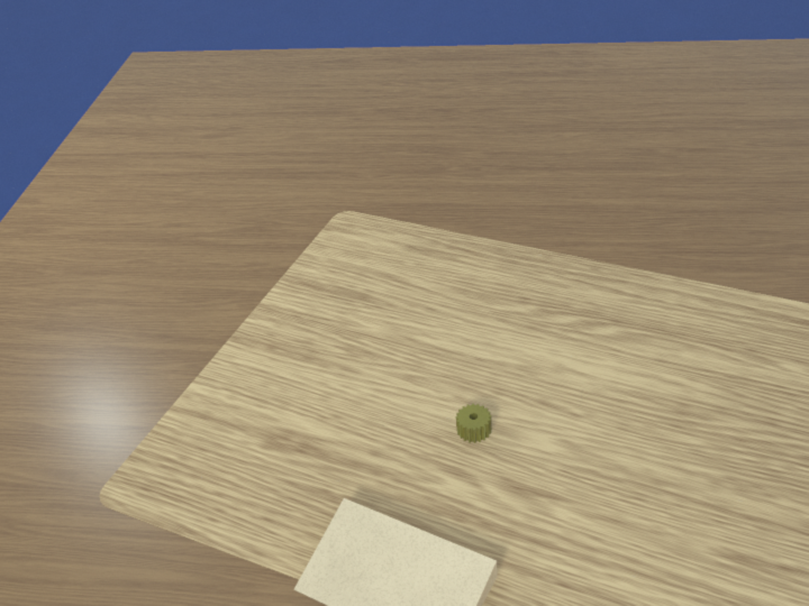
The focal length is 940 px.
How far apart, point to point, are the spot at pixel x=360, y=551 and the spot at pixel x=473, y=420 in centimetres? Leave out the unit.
14.0

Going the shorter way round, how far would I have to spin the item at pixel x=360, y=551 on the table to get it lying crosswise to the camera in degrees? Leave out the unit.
29

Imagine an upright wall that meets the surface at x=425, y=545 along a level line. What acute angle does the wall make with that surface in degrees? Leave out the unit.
75

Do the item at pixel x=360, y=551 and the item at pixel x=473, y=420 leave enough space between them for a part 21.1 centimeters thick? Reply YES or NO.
NO.

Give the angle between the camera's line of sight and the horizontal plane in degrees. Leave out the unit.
40

